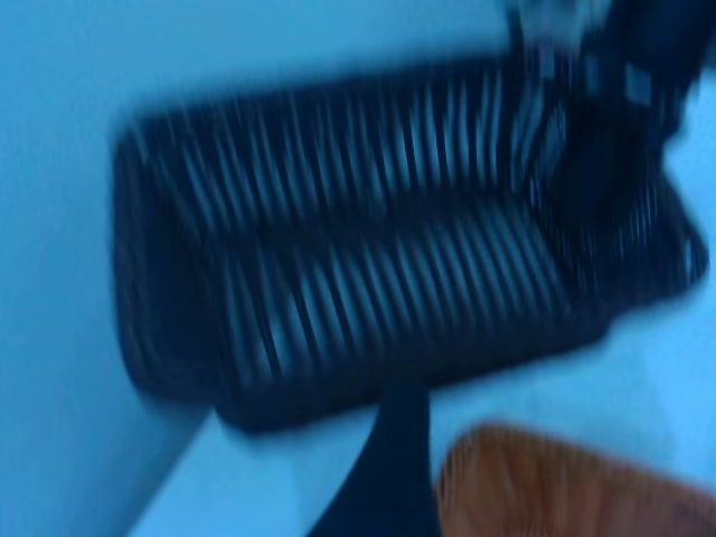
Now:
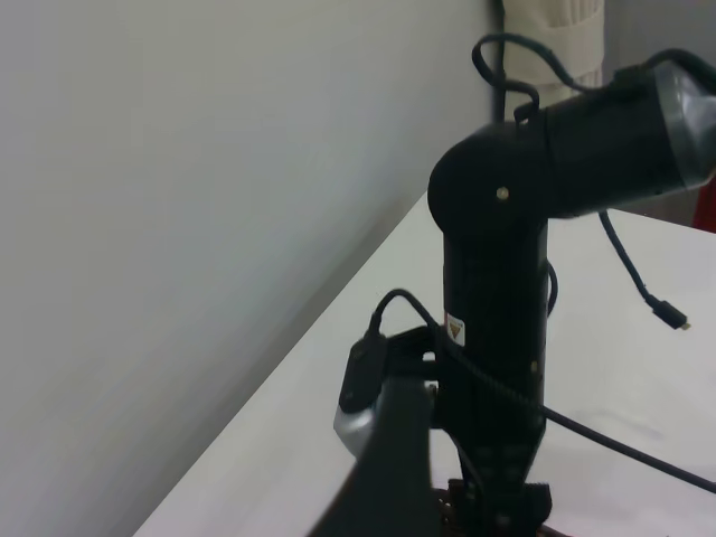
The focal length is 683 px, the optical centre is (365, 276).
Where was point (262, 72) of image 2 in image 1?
out of view
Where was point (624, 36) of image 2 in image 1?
out of view
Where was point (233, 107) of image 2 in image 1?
out of view
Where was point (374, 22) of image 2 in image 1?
out of view
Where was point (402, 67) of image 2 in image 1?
out of view
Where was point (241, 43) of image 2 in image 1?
out of view
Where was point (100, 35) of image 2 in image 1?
out of view
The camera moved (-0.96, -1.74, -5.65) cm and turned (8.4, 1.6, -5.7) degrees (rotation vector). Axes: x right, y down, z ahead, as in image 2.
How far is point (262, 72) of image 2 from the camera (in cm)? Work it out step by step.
Same point in image 1: out of view, so can't triangulate
Depth: about 79.5 cm
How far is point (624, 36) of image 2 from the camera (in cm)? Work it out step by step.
Same point in image 1: out of view, so can't triangulate
Depth: about 143.9 cm
